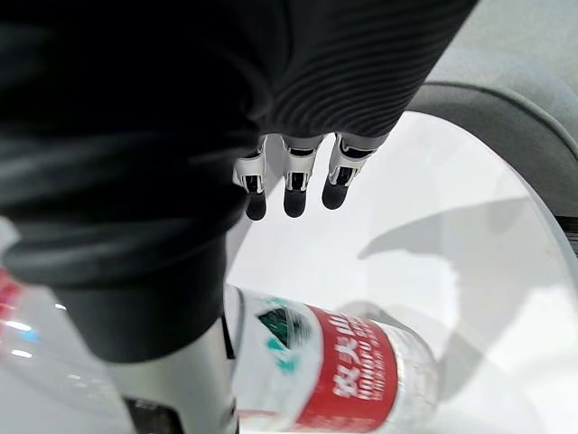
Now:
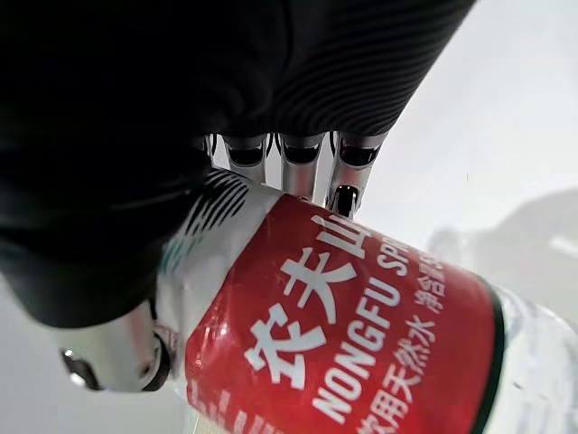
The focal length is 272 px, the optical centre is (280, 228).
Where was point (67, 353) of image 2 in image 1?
on the gripper
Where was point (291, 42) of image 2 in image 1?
on the gripper
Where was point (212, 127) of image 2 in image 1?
on the gripper
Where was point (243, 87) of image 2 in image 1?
on the gripper
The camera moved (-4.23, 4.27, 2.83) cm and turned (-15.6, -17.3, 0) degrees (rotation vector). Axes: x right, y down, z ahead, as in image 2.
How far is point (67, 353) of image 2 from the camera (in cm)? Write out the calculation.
In image 1: it moves with the camera, so can't triangulate
Estimated depth ≈ 6.8 cm
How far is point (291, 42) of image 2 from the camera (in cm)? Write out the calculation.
In image 1: it moves with the camera, so can't triangulate
Estimated depth ≈ 4.6 cm
